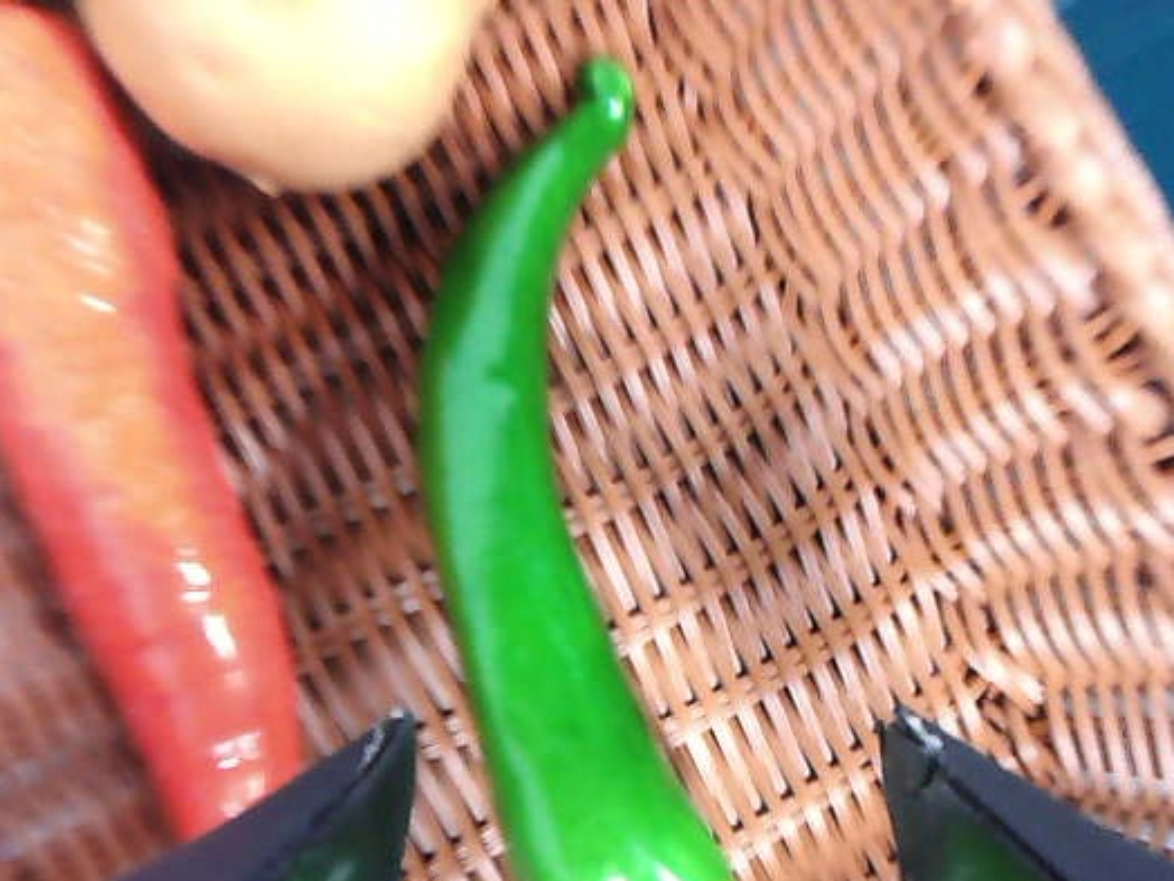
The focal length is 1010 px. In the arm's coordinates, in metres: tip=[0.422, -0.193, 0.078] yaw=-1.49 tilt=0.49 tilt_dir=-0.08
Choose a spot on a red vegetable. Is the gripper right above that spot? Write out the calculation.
Red vegetable: pixel (110, 449)
Where the gripper would land: (640, 734)
Error right in the picture ≈ -0.079 m
Error up in the picture ≈ 0.043 m
Picture right, in the arm's axes = (cos(yaw), sin(yaw)) = (cos(-1.49), sin(-1.49)) = (0.081, -0.997)
Picture up, in the arm's axes = (-sin(yaw), cos(yaw)) = (0.997, 0.081)
Move = error right × picture right + error up × picture up = -0.079 × (0.081, -0.997) + 0.043 × (0.997, 0.081) = (0.036, 0.082) m
Goal = tip + move = (0.422, -0.193) + (0.036, 0.082) = (0.458, -0.111) m
Distance to move = √(0.036² + 0.082²) = 0.090 m
Lined up (within 0.02 m)? 0.090 ≥ 0.02, so no
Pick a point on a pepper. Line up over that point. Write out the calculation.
Pepper: pixel (536, 651)
Where the gripper would land: (640, 734)
Error right in the picture ≈ -0.015 m
Error up in the picture ≈ 0.012 m
Picture right, in the arm's axes = (cos(yaw), sin(yaw)) = (cos(-1.49), sin(-1.49)) = (0.081, -0.997)
Picture up, in the arm's axes = (-sin(yaw), cos(yaw)) = (0.997, 0.081)
Move = error right × picture right + error up × picture up = -0.015 × (0.081, -0.997) + 0.012 × (0.997, 0.081) = (0.011, 0.016) m
Goal = tip + move = (0.422, -0.193) + (0.011, 0.016) = (0.433, -0.177) m
Distance to move = √(0.011² + 0.016²) = 0.019 m
Already lined up (within 0.02 m)? 0.019 < 0.02, so yes
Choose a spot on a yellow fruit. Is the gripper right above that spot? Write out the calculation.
Yellow fruit: pixel (290, 77)
Where the gripper would land: (640, 734)
Error right in the picture ≈ -0.051 m
Error up in the picture ≈ 0.096 m
Picture right, in the arm's axes = (cos(yaw), sin(yaw)) = (cos(-1.49), sin(-1.49)) = (0.081, -0.997)
Picture up, in the arm's axes = (-sin(yaw), cos(yaw)) = (0.997, 0.081)
Move = error right × picture right + error up × picture up = -0.051 × (0.081, -0.997) + 0.096 × (0.997, 0.081) = (0.092, 0.059) m
Goal = tip + move = (0.422, -0.193) + (0.092, 0.059) = (0.514, -0.134) m
Distance to move = √(0.092² + 0.059²) = 0.109 m
Lined up (within 0.02 m)? 0.109 ≥ 0.02, so no
